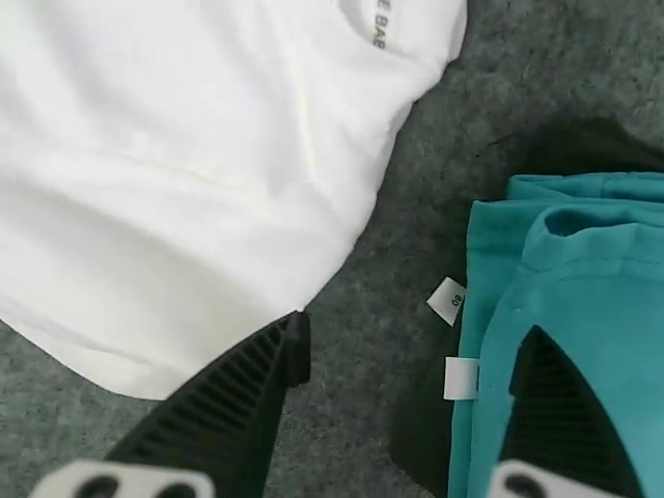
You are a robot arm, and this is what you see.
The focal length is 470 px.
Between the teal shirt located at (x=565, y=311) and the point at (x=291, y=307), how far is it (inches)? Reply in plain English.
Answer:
Measured in 3D, the distance from the point at (x=291, y=307) to the teal shirt located at (x=565, y=311) is 3.9 inches.
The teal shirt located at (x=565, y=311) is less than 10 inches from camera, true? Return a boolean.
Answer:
true
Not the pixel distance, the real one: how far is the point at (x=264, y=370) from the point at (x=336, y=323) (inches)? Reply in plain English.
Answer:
The distance from the point at (x=264, y=370) to the point at (x=336, y=323) is 3.4 inches.
